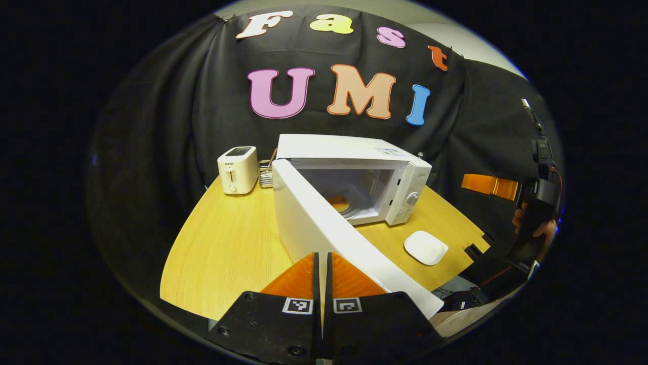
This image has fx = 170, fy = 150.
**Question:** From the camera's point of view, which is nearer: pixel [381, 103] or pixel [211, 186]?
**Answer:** Pixel [211, 186] is nearer the lens.

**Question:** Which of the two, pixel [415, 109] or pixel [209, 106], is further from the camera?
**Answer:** My answer is pixel [415, 109].

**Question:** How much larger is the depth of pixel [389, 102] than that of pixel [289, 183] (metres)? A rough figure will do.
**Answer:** About 0.44 metres.

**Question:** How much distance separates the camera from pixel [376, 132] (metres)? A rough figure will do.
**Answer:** Pixel [376, 132] sits about 0.77 metres away.

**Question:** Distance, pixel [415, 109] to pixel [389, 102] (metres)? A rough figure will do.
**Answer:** 0.18 metres

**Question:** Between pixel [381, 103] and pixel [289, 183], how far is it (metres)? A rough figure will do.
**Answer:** I get 0.72 metres.

